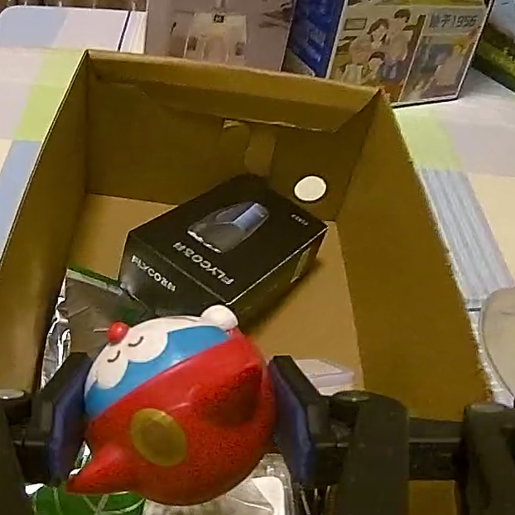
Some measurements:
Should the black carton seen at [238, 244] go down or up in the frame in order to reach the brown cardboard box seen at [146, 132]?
Up
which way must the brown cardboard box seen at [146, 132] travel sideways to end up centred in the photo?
Right
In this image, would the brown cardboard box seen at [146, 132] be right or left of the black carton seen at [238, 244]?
Left
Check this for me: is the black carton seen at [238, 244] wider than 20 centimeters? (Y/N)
N
